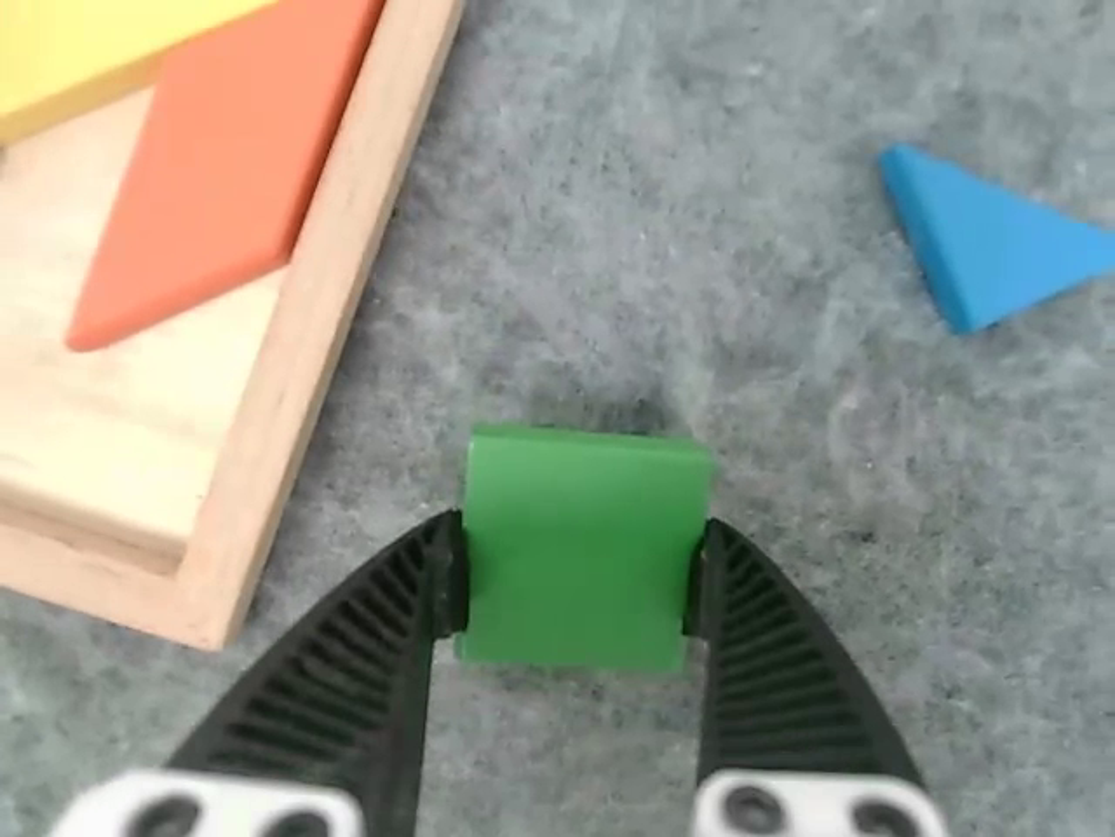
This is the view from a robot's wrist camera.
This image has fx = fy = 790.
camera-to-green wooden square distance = 4.8 inches
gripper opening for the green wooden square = 1.3 inches
